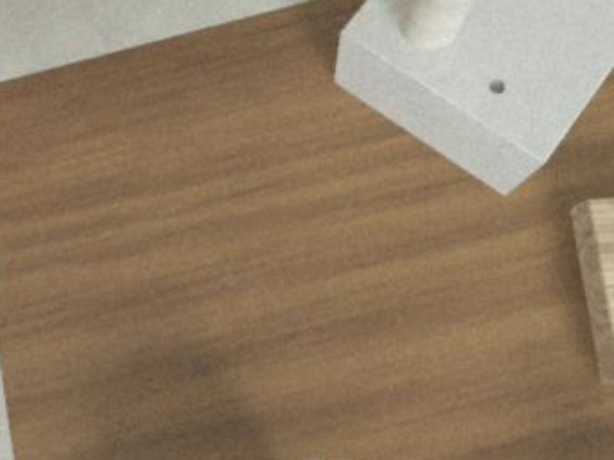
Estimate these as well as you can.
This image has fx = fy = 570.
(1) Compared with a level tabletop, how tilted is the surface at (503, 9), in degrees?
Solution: 0 degrees
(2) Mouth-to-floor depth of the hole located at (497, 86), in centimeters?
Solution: 0.5 centimetres
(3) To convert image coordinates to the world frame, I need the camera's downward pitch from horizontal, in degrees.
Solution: 76 degrees
